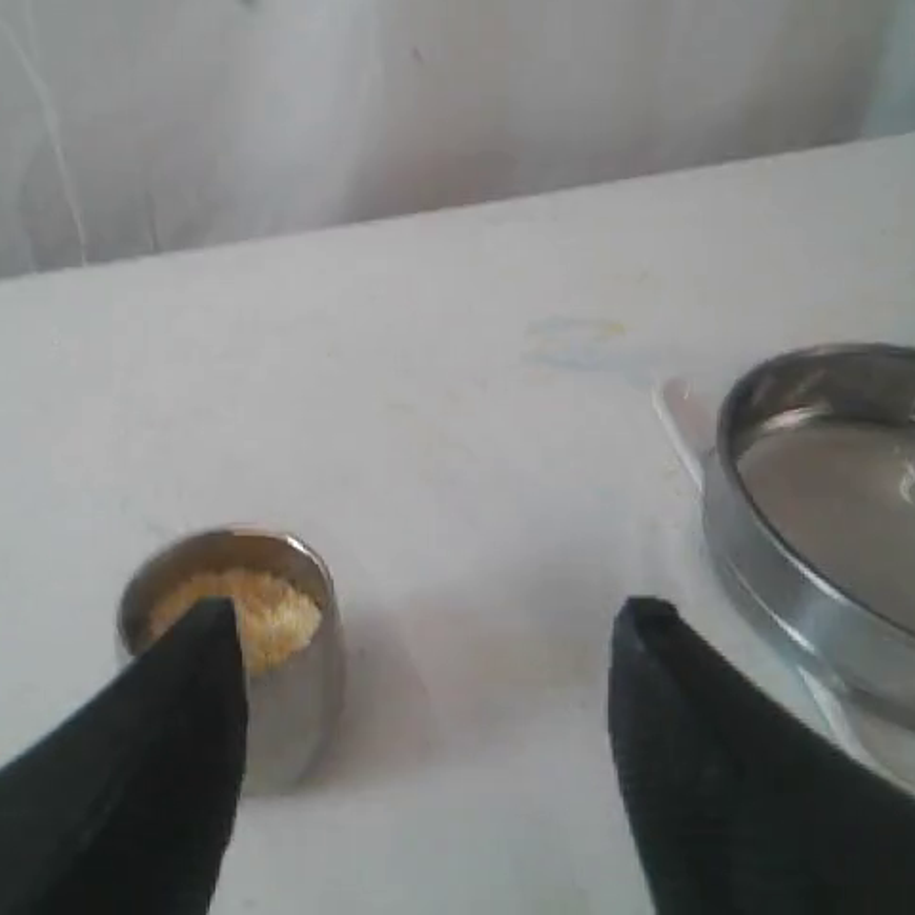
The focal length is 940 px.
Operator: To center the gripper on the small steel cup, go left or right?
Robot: Left.
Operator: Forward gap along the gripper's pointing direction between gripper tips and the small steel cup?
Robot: 135 mm.
